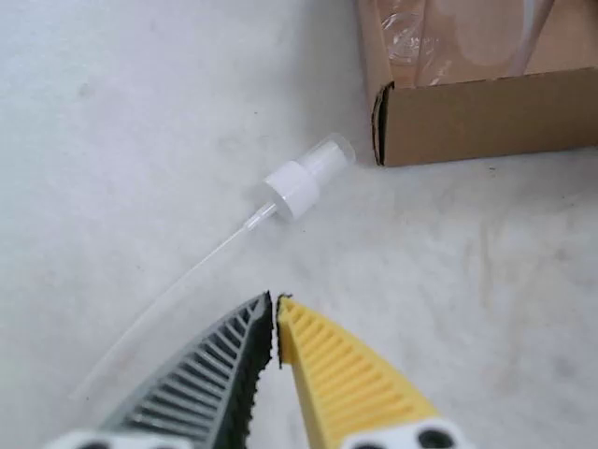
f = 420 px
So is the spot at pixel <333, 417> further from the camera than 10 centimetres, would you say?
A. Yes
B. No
B.
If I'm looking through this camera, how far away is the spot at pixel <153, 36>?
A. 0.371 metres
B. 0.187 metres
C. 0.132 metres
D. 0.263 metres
D.
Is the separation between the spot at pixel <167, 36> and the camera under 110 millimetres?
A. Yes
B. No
B.
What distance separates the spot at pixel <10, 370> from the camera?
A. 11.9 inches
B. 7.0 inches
B.
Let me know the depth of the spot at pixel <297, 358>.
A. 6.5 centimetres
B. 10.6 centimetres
B.
